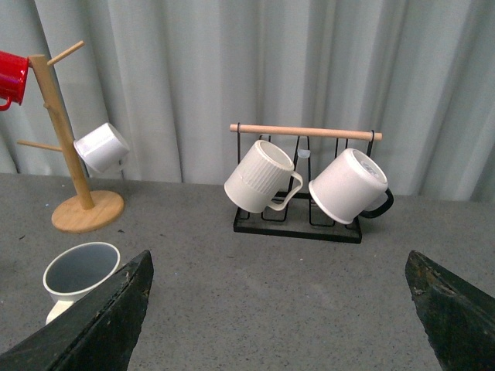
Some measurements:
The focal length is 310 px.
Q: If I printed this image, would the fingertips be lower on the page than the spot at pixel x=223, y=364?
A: No.
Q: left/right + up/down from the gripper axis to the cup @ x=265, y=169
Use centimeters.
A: In the end effector's frame, pointing the fingers straight at the cup @ x=265, y=169 calls for a shift of 1.8 centimeters right and 13.9 centimeters down.
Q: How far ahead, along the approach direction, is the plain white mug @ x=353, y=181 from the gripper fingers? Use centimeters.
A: 31.7 centimeters from the fingertips.
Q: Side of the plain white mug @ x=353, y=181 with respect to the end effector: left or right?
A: For the plain white mug @ x=353, y=181, it's right.
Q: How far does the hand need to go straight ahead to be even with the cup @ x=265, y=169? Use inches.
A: Roughly 13.6 inches.
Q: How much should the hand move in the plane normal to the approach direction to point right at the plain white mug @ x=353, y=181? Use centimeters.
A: The gripper should go 14.3 centimeters right and 14.4 centimeters down.
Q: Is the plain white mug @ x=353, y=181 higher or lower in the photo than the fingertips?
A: The plain white mug @ x=353, y=181 is higher in the photo.
